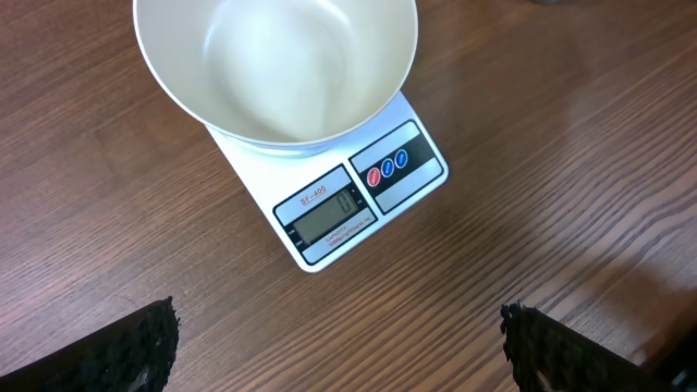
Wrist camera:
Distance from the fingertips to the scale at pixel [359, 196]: 19.7 cm.
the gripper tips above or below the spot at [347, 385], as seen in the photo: Above.
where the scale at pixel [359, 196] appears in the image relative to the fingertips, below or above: Above.
